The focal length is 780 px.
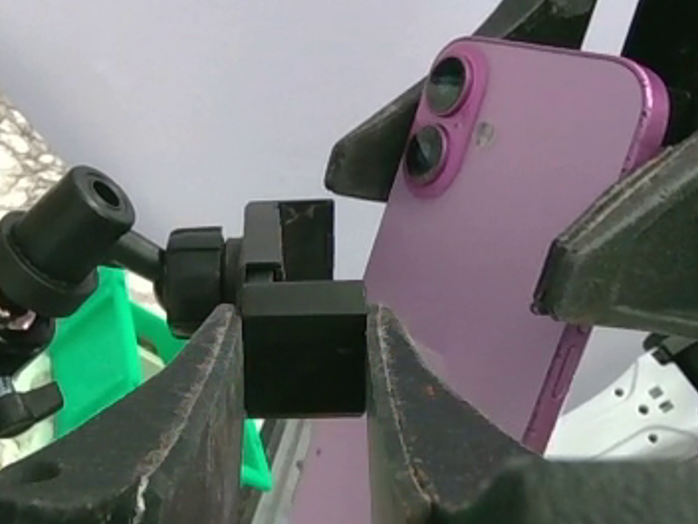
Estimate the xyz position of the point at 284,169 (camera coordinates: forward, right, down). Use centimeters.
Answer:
(75.2, -6.3, -9.0)

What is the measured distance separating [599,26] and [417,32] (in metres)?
0.160

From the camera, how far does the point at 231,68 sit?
2.392 ft

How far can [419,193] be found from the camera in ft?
0.636

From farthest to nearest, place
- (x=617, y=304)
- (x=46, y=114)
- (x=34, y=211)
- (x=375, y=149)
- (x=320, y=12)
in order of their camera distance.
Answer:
1. (x=46, y=114)
2. (x=320, y=12)
3. (x=375, y=149)
4. (x=34, y=211)
5. (x=617, y=304)

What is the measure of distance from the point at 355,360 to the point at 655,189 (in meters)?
0.062

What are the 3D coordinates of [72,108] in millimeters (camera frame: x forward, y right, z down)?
(752, -272, -151)

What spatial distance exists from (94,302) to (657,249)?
0.445 meters

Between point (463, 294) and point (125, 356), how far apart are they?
0.343 m

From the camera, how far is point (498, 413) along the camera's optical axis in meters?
0.164

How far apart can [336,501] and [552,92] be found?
0.117 meters

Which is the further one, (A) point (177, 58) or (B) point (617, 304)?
(A) point (177, 58)

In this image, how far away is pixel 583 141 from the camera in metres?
0.154

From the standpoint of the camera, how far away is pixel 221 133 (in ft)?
2.453

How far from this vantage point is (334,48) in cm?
71.5

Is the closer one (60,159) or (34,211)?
(34,211)

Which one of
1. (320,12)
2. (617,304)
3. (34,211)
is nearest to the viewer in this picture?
(617,304)

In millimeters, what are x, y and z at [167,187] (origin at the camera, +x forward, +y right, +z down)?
(767, -180, -74)

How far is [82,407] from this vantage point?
1.590ft

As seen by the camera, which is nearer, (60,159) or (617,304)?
(617,304)

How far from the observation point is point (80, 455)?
0.262 feet

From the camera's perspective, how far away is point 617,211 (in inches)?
5.40
